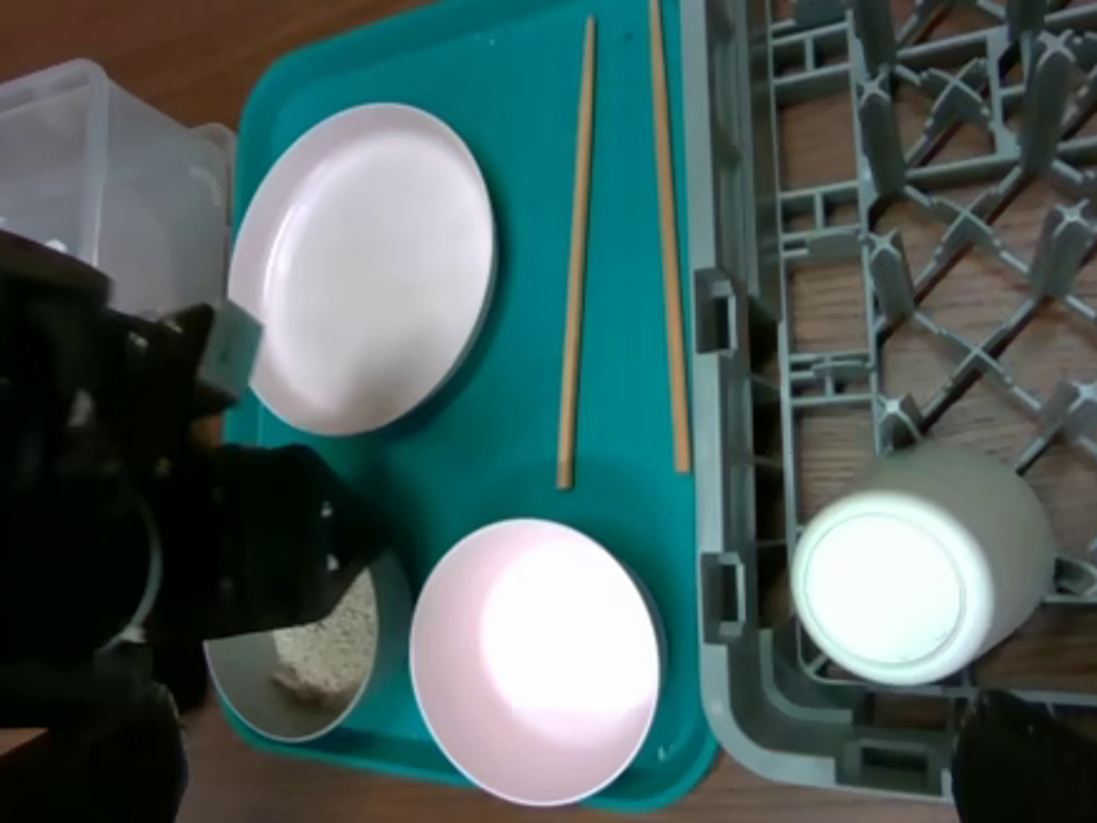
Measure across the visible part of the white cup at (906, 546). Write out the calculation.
Physical size ~ 5.6 cm
Edge pixels: (854, 487), (993, 645)
Size in pixels = sqrt((993 - 854)**2 + (645 - 487)**2) = 210 px
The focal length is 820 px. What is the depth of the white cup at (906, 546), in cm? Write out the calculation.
Depth = focal length * physical size / size in pixels = 820 * 5.6 / 210 = 21.9 cm
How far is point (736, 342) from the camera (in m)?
0.28
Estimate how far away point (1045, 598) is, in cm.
28.8
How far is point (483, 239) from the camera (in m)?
0.42
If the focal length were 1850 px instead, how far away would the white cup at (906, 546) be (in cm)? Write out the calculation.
Depth = focal length * physical size / size in pixels = 1850 * 5.6 / 210 = 49.3 cm
